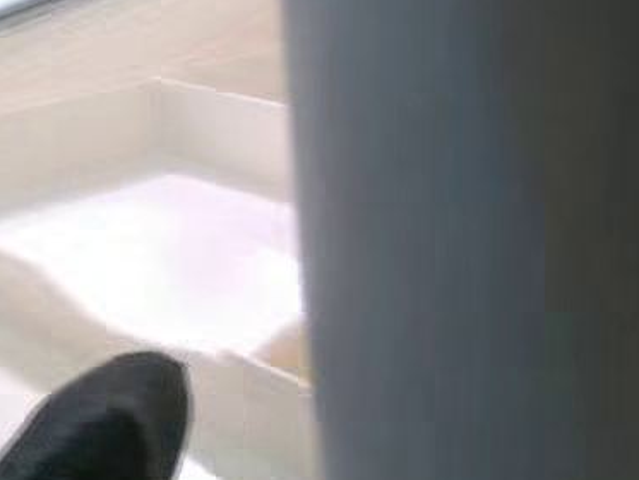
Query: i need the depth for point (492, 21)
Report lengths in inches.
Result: 1.8
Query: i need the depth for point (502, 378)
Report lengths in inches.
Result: 2.2
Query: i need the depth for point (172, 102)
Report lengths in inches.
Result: 12.6
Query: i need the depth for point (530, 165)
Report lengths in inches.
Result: 1.9
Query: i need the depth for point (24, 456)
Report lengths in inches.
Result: 2.6
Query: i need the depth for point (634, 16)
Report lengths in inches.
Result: 1.7
